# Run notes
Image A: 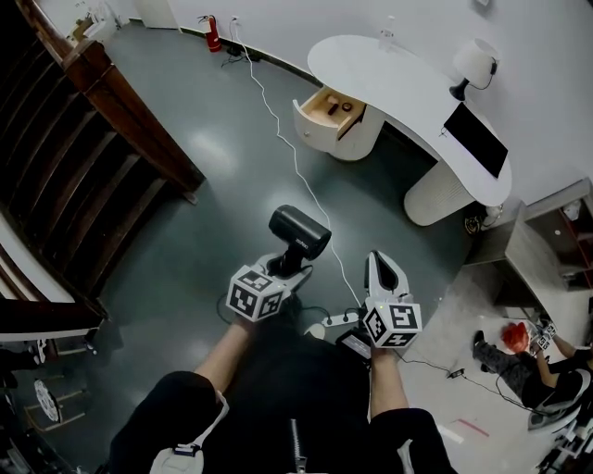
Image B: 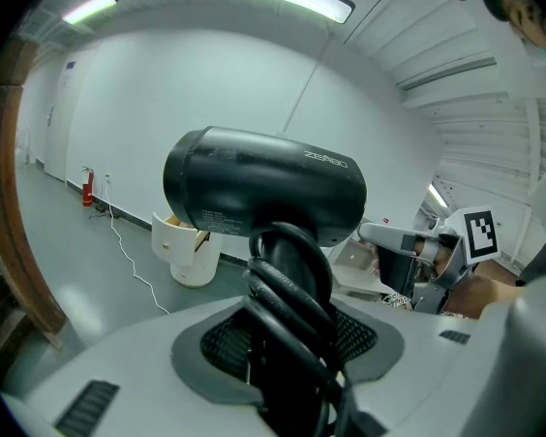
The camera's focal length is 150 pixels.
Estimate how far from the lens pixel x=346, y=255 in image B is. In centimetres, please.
The camera is 146.2 cm from pixel x=346, y=255 in image B.

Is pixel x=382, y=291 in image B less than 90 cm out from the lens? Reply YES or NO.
NO.

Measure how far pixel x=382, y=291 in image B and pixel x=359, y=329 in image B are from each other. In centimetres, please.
~176.9 cm

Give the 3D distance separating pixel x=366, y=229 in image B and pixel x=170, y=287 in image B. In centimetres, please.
My estimate is 129.3 cm.

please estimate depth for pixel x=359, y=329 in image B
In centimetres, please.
About 5.7 cm from the camera.

